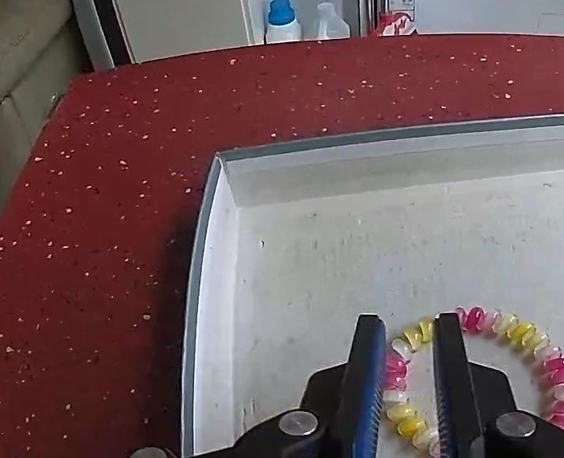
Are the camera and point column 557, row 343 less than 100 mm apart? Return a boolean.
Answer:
False
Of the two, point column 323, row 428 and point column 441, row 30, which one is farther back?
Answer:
Point column 441, row 30.
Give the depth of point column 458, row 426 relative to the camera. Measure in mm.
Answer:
Roughly 77 mm.
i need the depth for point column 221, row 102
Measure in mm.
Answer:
Roughly 309 mm.
